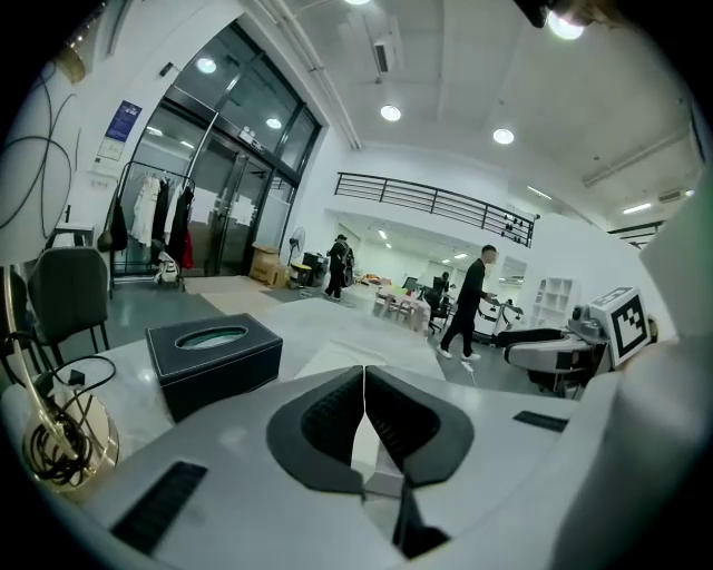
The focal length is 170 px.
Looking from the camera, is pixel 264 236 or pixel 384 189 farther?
pixel 384 189

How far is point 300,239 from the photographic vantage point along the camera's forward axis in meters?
3.880

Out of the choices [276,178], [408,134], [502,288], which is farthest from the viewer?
[502,288]

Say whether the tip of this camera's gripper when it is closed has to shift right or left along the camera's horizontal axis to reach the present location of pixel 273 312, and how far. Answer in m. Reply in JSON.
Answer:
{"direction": "left", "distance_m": 0.322}

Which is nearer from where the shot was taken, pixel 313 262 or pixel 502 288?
pixel 313 262

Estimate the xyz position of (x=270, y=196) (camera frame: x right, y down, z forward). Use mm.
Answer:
(-1993, -1996, 3225)

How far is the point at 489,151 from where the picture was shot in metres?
3.210

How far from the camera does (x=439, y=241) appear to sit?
4.676m

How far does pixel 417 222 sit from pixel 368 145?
10.449 feet

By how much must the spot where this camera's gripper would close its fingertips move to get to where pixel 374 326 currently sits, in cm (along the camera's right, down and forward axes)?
(5.8, 12.9, 63.4)

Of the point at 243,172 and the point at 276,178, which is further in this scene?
the point at 276,178

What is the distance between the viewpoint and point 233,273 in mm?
2984

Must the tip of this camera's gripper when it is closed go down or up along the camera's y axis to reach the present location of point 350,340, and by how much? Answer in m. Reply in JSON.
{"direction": "down", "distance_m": 0.127}

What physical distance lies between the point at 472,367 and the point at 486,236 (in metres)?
3.509

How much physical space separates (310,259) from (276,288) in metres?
1.301

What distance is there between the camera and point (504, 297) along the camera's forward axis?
6394 millimetres

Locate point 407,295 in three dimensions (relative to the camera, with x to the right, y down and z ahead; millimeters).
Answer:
(585, 116, 2058)

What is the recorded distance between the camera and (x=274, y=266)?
3064 mm

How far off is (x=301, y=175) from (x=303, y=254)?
2.126 m

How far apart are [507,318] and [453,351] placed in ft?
6.603

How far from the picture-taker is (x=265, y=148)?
98.51 inches

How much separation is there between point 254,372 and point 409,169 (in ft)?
18.645

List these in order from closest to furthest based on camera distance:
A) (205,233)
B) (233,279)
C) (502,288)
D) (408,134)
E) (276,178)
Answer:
(205,233)
(233,279)
(276,178)
(408,134)
(502,288)

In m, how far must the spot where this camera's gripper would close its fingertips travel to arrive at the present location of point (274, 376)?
0.267

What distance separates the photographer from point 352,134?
4.047 metres

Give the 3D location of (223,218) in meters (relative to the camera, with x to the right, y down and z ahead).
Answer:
(-2.444, -1.211, 2.414)

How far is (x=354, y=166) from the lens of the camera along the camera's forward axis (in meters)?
4.750
